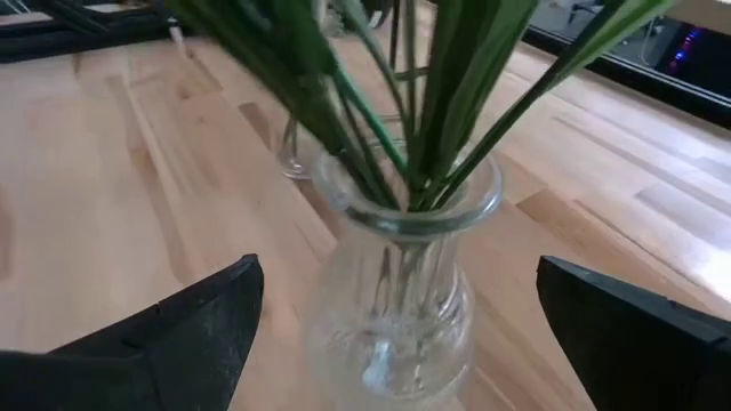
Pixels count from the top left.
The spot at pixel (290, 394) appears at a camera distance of eighteen centimetres.
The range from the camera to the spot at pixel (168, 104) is thirty-seven centimetres.
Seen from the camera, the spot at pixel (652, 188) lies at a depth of thirty centimetres.
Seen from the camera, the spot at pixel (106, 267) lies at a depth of twenty-three centimetres.
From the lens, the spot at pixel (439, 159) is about nine centimetres away.
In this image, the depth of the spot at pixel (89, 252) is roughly twenty-four centimetres.
